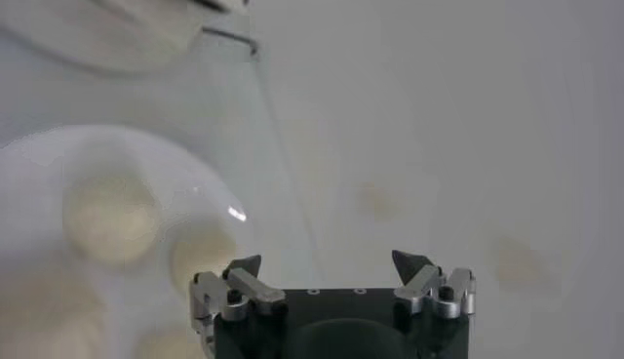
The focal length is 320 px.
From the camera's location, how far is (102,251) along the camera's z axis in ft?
0.915

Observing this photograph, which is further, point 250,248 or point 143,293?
point 250,248

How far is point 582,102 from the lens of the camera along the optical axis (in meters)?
0.404

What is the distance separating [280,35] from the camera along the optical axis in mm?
636

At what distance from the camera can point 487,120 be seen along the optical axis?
18.01 inches

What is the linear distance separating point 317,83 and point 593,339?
54.9 cm

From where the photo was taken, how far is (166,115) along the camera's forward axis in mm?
384

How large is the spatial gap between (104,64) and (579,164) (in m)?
0.570

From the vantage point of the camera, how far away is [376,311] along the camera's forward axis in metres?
0.151

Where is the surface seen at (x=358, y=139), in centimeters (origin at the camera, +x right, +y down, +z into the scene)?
(7.3, -7.4, 55.7)

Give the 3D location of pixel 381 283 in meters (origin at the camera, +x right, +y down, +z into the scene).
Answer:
(0.112, 0.169, 0.546)

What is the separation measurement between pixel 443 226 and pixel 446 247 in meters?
0.031

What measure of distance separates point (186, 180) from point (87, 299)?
15.2 cm

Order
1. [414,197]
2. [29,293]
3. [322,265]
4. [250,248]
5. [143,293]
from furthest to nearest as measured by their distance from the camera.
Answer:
1. [322,265]
2. [414,197]
3. [250,248]
4. [143,293]
5. [29,293]

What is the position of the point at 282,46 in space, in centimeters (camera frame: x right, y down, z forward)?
(-6.5, -26.8, 63.2)

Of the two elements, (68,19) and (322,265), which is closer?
(68,19)

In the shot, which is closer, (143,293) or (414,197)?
(143,293)

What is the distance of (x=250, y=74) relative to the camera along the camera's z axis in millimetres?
554

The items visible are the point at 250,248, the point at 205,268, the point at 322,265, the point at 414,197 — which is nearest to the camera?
the point at 205,268

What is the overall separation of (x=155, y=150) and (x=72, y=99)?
8.3 cm

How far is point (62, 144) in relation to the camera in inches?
10.52

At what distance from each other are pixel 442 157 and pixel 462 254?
0.484ft

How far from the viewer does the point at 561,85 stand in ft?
1.359
